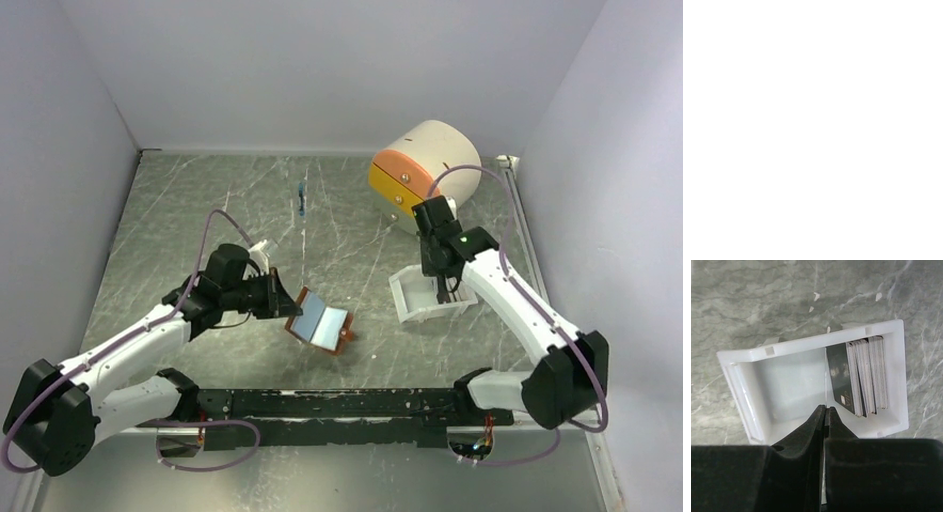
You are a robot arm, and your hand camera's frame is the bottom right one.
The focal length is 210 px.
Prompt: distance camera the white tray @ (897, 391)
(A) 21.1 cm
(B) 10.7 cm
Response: A

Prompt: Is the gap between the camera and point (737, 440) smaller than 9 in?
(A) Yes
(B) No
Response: B

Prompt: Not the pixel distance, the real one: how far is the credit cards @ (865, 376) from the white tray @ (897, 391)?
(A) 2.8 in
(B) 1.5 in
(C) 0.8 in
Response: B

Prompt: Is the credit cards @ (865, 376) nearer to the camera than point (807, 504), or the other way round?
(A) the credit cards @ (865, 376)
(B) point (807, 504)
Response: B

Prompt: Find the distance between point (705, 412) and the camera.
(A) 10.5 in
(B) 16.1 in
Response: A

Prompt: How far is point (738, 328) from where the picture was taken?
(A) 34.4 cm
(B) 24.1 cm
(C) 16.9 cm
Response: B

